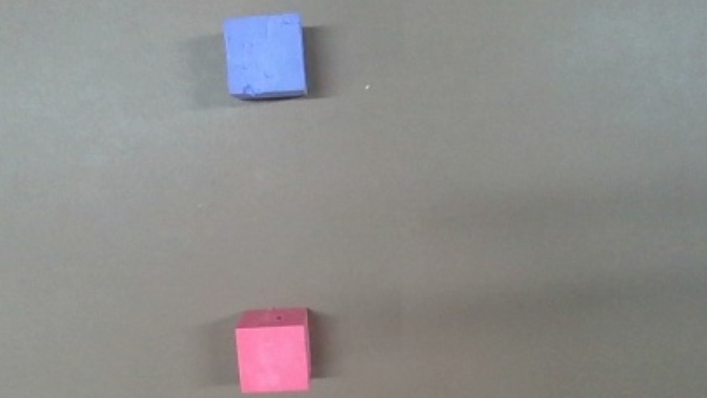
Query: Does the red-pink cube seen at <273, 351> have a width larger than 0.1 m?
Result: No.
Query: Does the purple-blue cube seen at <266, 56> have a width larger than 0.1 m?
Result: No.
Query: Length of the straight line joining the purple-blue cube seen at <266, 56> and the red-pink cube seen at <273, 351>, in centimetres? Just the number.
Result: 24.4
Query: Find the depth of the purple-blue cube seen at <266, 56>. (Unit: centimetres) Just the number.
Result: 53.4
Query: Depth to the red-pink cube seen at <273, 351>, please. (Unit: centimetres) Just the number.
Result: 58.1
